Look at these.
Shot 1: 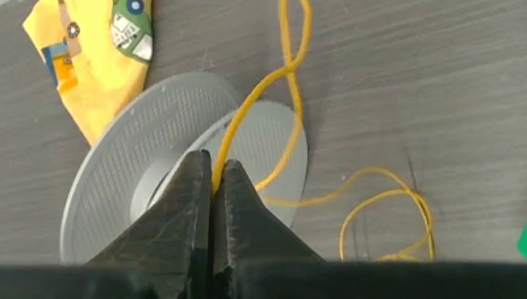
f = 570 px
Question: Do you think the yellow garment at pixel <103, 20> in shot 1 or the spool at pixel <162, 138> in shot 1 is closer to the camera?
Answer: The spool.

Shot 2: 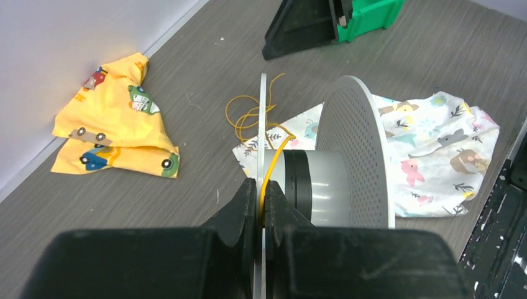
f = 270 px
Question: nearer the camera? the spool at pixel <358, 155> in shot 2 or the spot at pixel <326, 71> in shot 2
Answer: The spool at pixel <358, 155> in shot 2.

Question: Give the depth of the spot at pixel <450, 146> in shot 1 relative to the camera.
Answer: 43.0cm.

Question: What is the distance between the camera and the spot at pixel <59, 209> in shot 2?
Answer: 48.6cm.

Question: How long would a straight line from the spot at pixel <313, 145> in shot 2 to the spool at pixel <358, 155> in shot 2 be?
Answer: 32.5cm.

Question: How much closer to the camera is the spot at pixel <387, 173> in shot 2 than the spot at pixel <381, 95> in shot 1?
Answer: 31.5cm.

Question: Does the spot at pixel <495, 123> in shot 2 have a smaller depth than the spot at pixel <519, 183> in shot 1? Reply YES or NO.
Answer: NO.

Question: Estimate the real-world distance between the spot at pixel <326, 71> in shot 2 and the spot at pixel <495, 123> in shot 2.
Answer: 31.5cm.

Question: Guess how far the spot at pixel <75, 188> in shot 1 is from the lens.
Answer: 37.0cm.

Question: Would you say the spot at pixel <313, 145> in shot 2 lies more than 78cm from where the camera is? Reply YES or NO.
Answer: NO.

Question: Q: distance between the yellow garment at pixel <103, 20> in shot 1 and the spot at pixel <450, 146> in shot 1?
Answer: 37.7cm.

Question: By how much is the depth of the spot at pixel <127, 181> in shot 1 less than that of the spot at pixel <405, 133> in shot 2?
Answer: 7.3cm.

